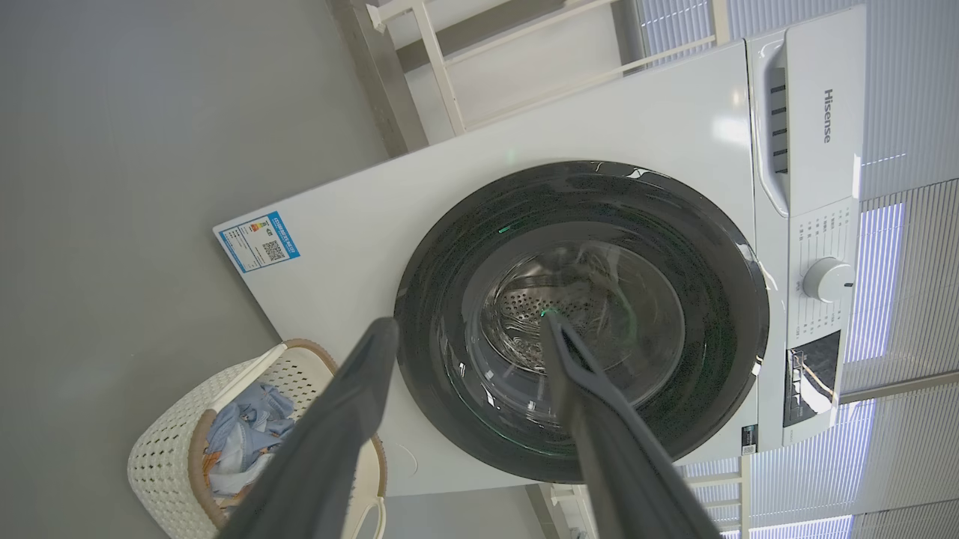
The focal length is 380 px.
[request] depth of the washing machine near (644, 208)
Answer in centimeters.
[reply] 38.2cm
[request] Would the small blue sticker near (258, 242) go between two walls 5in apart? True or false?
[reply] True
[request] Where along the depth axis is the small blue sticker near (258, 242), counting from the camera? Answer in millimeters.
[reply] 497mm
